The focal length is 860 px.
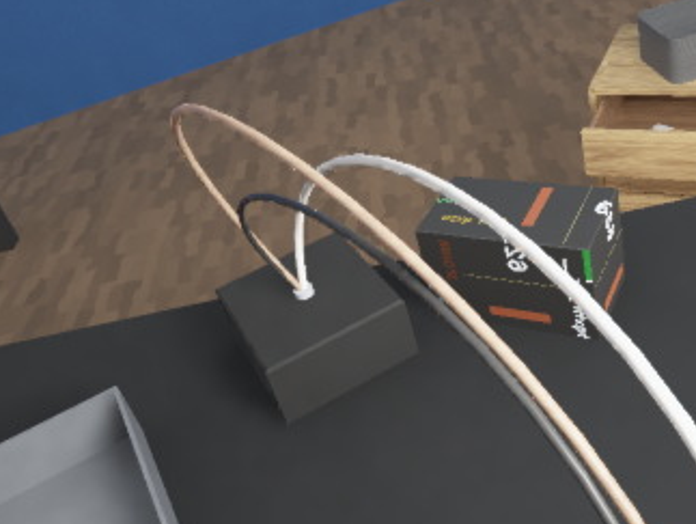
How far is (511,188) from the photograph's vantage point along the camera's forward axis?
0.593 metres

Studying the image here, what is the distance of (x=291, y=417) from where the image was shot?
578 mm

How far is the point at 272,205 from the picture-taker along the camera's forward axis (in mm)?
2414

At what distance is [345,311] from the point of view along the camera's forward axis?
57.8 centimetres

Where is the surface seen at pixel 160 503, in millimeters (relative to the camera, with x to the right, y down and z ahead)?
(-103, 135, 501)

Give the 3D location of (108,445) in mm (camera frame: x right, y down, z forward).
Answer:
(-159, 123, 606)

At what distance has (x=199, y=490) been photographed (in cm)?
55.7

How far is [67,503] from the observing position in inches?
22.66

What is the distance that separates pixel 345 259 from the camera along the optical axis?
625mm

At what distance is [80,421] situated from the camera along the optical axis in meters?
0.588
